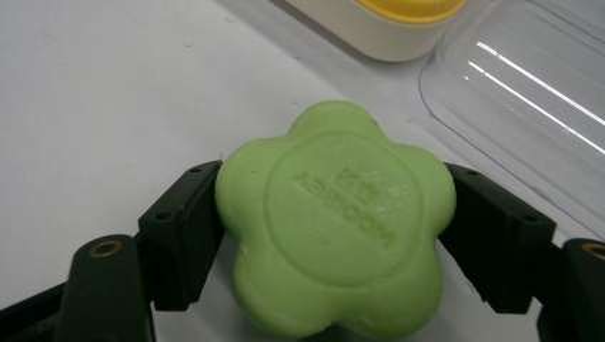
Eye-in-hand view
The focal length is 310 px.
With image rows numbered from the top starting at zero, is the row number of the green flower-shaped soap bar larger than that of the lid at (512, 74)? yes
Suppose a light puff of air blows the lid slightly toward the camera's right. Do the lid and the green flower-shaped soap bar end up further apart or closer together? further apart
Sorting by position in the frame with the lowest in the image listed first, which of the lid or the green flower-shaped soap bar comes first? the green flower-shaped soap bar
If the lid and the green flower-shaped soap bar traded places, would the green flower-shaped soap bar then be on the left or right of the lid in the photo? right
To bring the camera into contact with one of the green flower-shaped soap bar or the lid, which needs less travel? the green flower-shaped soap bar
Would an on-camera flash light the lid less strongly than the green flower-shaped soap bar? yes
